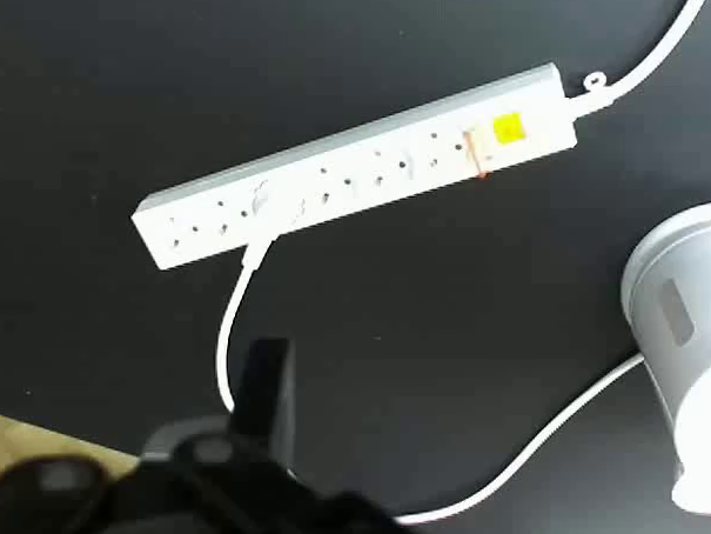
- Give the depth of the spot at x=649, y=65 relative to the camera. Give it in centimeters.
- 57.4 cm
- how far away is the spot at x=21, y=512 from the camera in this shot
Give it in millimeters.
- 101 mm
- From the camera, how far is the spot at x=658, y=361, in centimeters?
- 56.2 cm
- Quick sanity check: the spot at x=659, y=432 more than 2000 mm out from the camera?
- No
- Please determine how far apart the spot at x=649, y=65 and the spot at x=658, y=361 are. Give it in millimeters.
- 197 mm
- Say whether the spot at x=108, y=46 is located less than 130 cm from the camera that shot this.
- Yes
